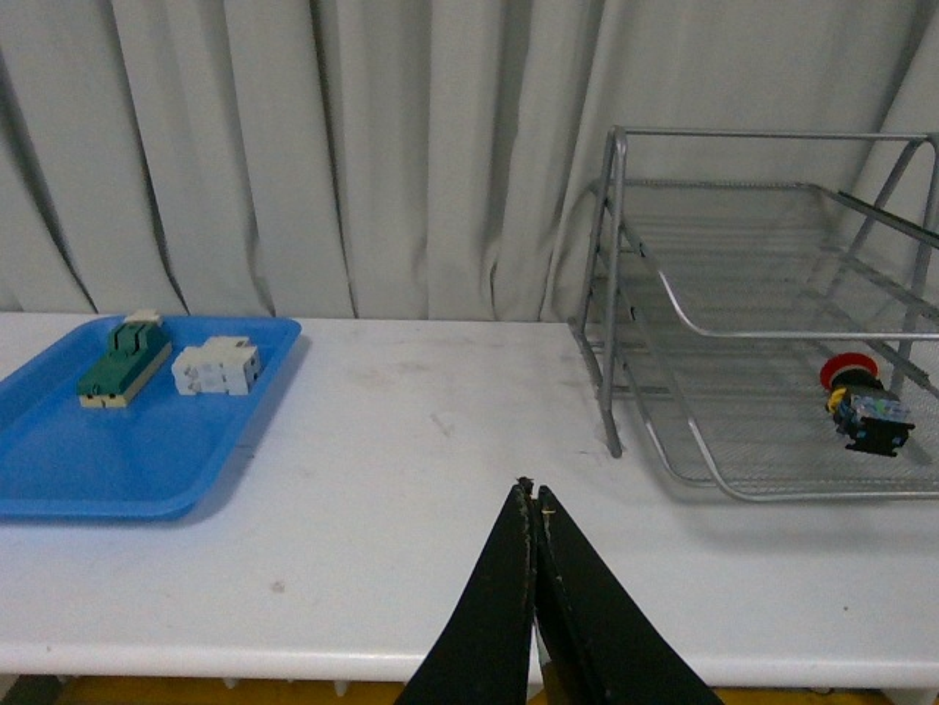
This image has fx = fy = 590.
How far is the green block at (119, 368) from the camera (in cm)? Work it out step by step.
Physical size ≈ 11.8 cm
Opposite edges: (87, 407), (159, 321)
Size in the image = √((159 − 87)² + (407 − 321)²) = 112 px
Depth = focal length × physical size / size in the image = 590 × 11.8 / 112 = 62.2 cm
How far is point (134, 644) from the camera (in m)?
0.356
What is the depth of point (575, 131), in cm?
61.1
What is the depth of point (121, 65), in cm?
58.2
